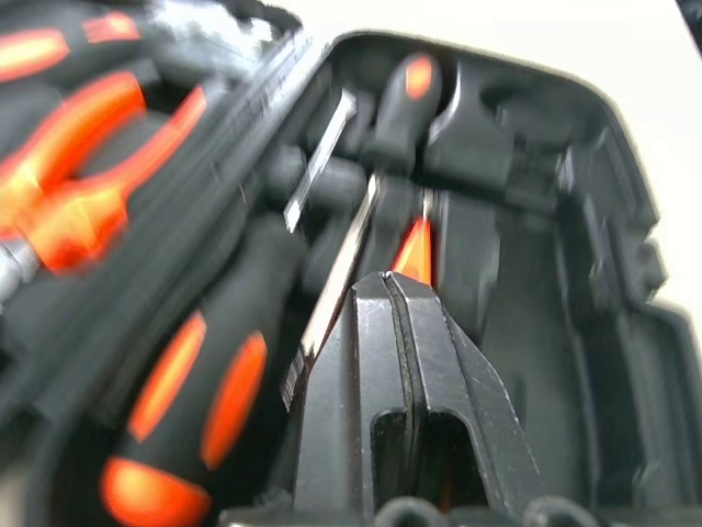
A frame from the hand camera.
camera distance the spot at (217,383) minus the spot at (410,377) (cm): 3.5
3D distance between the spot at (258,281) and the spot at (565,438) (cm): 9.6
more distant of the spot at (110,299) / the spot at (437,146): spot at (437,146)
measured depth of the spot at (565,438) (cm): 12.0
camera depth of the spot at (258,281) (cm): 11.8
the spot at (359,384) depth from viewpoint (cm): 6.0
